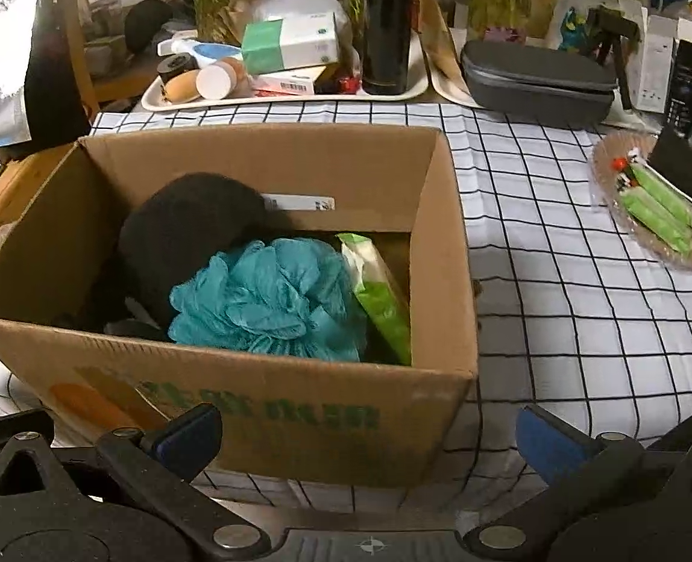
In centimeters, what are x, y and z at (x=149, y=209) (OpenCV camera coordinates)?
(-13.3, -4.9, 28.4)

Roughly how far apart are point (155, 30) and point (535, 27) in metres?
0.84

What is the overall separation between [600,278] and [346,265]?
0.899 ft

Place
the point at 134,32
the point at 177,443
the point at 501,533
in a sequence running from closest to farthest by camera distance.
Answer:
the point at 501,533 < the point at 177,443 < the point at 134,32

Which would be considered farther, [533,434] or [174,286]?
[174,286]

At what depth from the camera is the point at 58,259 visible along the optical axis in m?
0.27

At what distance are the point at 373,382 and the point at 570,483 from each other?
102 mm

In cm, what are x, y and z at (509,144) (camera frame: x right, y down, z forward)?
(20.1, -17.3, 52.2)

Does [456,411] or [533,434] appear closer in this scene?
[533,434]

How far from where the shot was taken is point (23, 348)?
0.19m

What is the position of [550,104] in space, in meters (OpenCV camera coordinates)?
(0.261, -0.232, 0.513)

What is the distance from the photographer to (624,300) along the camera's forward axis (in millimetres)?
373

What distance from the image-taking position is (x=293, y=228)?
1.037 feet

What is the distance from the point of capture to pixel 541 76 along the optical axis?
0.49 m

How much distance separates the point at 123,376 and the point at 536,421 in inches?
6.80

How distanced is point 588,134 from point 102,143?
0.58 m

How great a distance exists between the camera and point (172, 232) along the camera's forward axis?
0.916 feet

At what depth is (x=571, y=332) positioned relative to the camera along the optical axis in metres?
0.35

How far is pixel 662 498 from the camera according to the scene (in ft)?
0.18

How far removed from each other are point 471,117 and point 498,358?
0.36 metres

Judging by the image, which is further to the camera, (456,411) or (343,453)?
(343,453)

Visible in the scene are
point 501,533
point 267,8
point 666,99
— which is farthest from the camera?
point 267,8

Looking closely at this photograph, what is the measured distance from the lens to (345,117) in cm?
56.7
